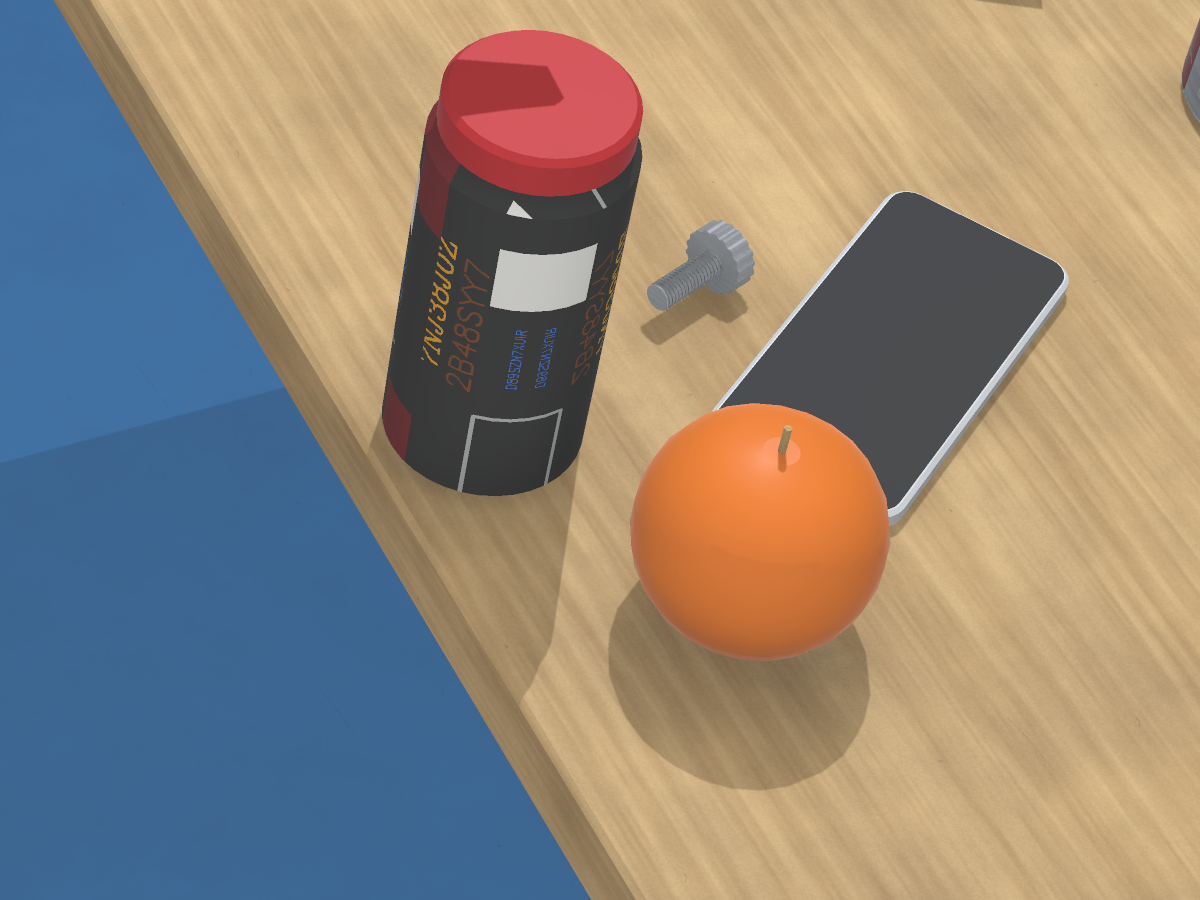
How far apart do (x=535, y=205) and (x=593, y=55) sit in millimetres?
54

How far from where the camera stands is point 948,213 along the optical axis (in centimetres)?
127.9

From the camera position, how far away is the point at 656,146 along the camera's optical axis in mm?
1292

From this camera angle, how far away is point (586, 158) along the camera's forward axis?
106.4 centimetres

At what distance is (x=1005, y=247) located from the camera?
50.04 inches

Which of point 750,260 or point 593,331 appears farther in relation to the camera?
point 750,260

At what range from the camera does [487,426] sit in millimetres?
1137

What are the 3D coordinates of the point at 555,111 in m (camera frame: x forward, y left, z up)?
(1.075, 0.013, 0.099)

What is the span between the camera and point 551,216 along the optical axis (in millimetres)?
1073

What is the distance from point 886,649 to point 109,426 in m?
1.24

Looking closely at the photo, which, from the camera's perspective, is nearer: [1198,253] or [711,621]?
[711,621]

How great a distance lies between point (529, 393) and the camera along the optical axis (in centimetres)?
112.8

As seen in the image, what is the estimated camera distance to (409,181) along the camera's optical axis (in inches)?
49.64

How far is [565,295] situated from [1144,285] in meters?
0.27

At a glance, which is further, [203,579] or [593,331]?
[203,579]

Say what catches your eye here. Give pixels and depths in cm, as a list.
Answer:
- bolt (706, 265): 123.1 cm
- phone (907, 337): 123.4 cm

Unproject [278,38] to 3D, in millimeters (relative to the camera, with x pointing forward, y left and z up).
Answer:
(1301, 113, 145)

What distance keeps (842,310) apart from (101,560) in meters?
1.08
